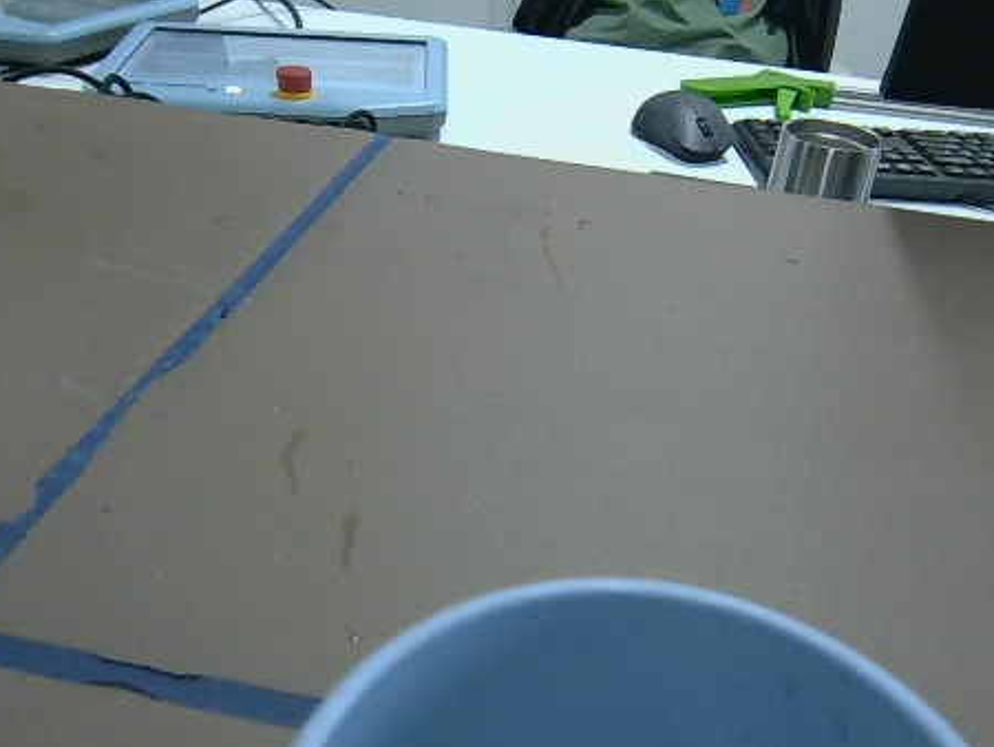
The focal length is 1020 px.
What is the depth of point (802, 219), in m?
0.521
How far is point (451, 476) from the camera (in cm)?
32.5
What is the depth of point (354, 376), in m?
0.368
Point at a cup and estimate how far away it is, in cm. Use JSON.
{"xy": [825, 158], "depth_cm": 56.0}
